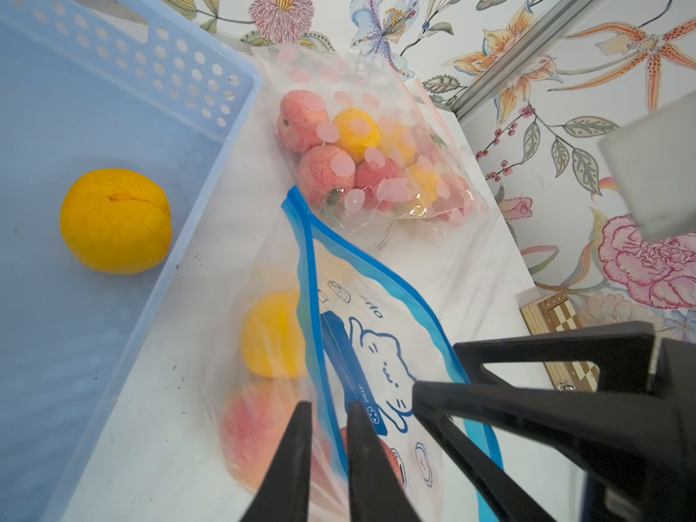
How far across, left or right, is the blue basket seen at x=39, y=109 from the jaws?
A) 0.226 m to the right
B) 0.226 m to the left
B
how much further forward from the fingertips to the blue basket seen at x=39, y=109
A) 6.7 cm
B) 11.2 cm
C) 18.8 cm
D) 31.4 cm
C
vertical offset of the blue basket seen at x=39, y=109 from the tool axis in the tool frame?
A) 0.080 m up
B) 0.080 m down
A
